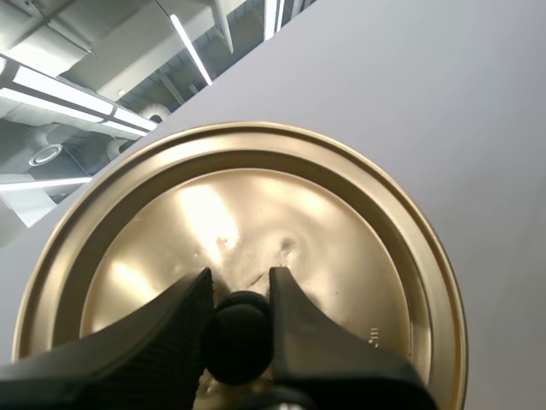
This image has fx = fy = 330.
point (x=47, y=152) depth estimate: 120.4in
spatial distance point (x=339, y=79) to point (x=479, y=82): 7.9in
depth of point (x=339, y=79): 18.0in
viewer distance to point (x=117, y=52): 100.3in
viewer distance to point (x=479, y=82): 18.4in
